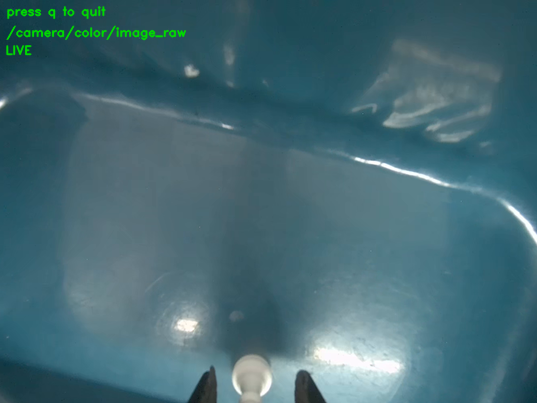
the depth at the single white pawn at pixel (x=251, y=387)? Looks like 4.0 in.
